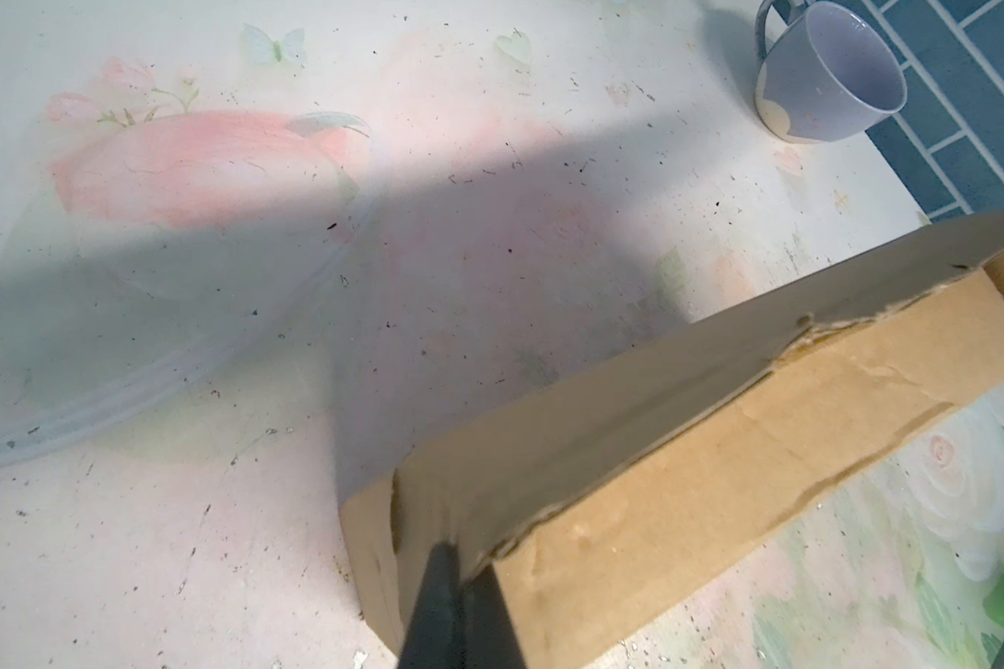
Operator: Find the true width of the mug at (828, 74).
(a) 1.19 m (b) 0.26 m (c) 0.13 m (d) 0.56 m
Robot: c
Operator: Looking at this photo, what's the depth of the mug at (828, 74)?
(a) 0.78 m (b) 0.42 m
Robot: b
